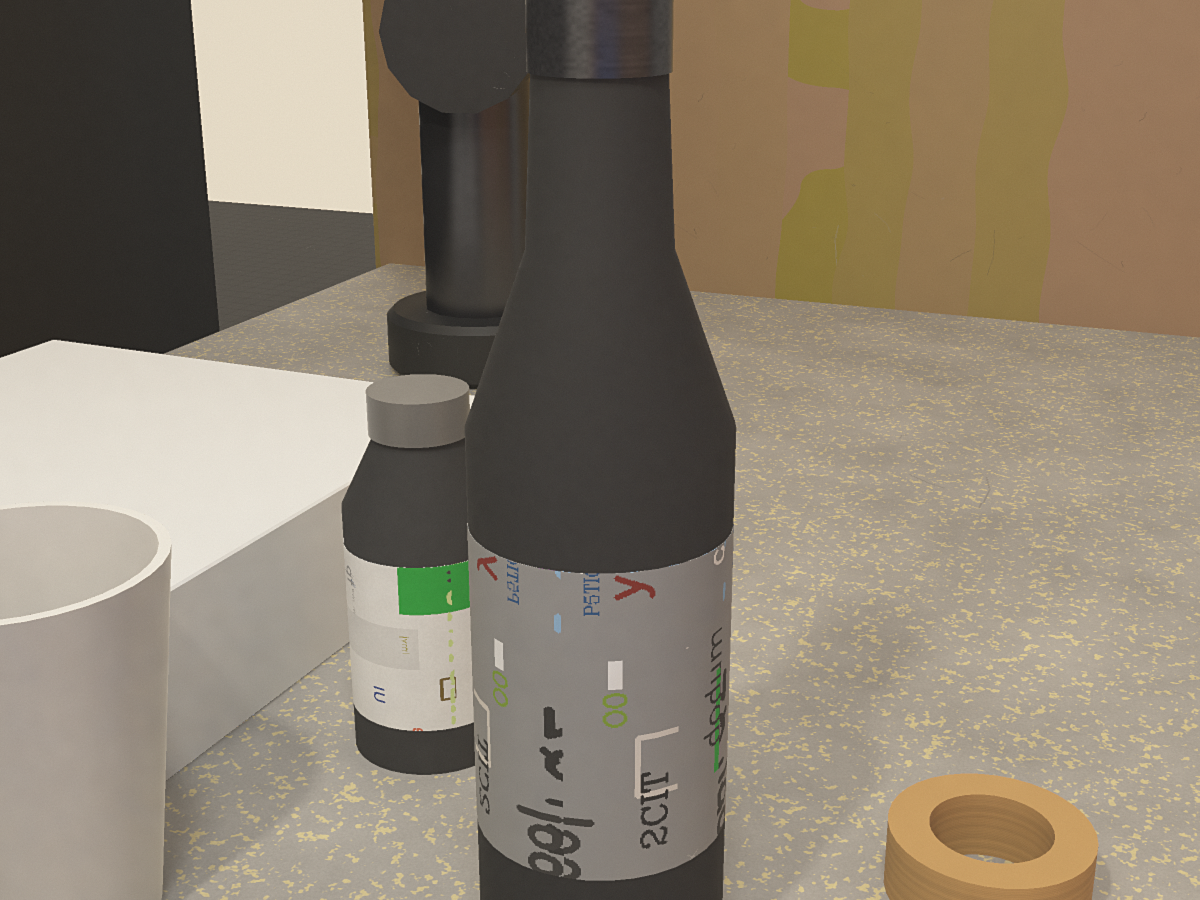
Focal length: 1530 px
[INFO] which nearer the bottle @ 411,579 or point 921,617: the bottle @ 411,579
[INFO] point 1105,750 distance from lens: 47.3 centimetres
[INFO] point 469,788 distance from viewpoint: 45.3 centimetres
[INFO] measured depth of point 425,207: 83.7 centimetres
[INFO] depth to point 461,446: 44.4 centimetres
